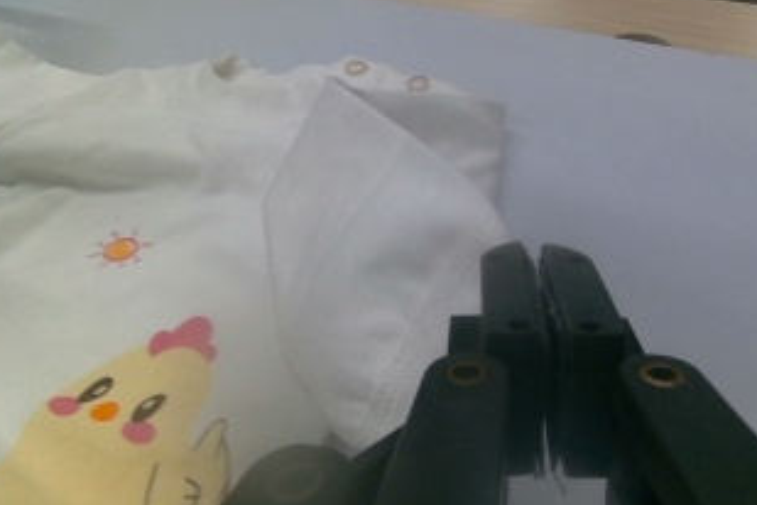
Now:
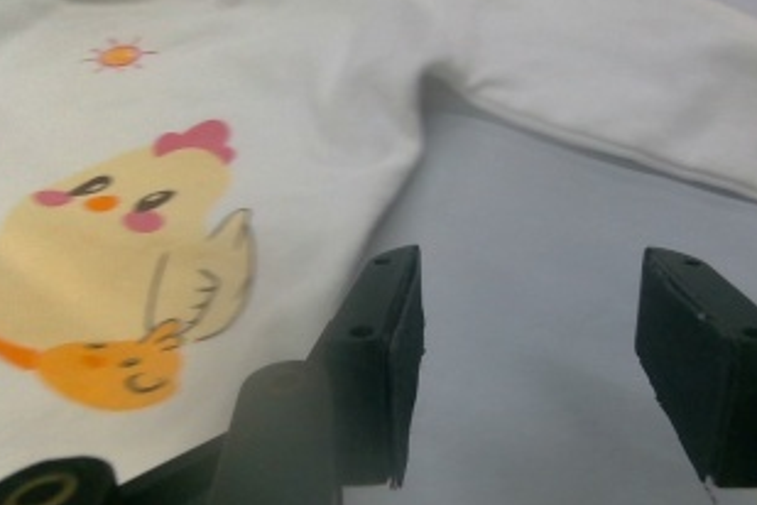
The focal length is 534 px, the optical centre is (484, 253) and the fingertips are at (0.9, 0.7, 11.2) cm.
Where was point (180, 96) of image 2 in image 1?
[170, 292]
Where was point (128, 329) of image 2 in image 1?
out of view
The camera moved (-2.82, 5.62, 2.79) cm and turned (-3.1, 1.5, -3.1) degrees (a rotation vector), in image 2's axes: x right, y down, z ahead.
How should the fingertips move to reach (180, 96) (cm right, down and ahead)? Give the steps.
In image 1: (170, 292)
Lens distortion: small
Corrected for the turn = (170, 292) rotated by (3.1, -1.5, 3.1) degrees = (151, 246)
Disparity in y = 246 - 96 = 150 px
Pixels from centre = 246 - 253 = -7 px
Depth = (focal length * move down - pixels from centre * move ahead) / disparity = (534 * 5.62 - (-7) * 2.79) / 150 = (3001.08 - (-19.53)) / 150 = 3020.61 / 150 = 20.1 cm
Right of the camera ~ -11.6 cm
Down from the camera ~ -6.0 cm
From the fingertips = (right, down, depth) - fingertips = (-11.6, -6.0, 20.1) - (0.9, 0.7, 11.2) = (-12.5, -6.7, 8.9) cm
Between the fingers? no
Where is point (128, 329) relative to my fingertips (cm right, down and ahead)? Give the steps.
In image 1: out of view, so can't triangulate
Depth by eye ~ 14.5 cm
Right of the camera = (x - centre x) * depth / focal length = (128 - 484) * 14.5 / 534 = -9.7 cm
Down from the camera = (y - centre y) * depth / focal length = (329 - 253) * 14.5 / 534 = 2.1 cm
From the fingertips = (right, down, depth) - fingertips = (-9.7, 2.1, 14.5) - (0.9, 0.7, 11.2) = (-10.6, 1.4, 3.3) cm
Between the fingers? no
